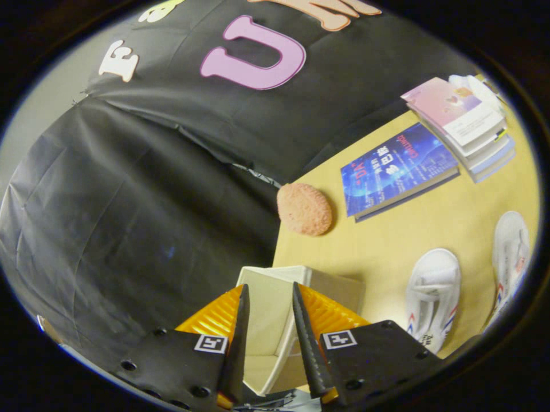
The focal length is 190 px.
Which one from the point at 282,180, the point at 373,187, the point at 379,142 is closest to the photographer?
the point at 373,187

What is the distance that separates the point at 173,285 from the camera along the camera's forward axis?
51.7 cm

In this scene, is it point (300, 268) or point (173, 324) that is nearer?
point (300, 268)

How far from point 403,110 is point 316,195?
45.1cm

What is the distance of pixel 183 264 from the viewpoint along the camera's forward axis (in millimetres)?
561

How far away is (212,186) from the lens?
2.305 ft

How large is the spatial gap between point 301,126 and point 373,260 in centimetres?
52.2

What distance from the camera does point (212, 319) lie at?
8.3 centimetres

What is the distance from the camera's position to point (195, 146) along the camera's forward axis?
27.44 inches

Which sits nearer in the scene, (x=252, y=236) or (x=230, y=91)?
(x=230, y=91)

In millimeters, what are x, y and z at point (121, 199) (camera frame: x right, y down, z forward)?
(-546, -35, 507)

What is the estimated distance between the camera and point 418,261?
8.81 inches

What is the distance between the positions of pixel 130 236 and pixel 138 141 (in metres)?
0.440

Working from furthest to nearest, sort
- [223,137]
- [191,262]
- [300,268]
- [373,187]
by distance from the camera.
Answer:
1. [223,137]
2. [191,262]
3. [373,187]
4. [300,268]

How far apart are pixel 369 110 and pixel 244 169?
22.34 inches

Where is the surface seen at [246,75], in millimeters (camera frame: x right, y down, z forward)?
(-84, -458, 434)

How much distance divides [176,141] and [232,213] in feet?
1.388

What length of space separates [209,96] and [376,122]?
56.7 cm

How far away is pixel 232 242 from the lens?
0.678 meters

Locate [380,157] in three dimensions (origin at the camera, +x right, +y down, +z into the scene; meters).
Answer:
(0.235, -0.127, 0.359)

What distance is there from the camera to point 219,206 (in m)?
0.700

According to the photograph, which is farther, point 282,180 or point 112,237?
point 282,180

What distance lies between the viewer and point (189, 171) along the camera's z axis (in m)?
0.671
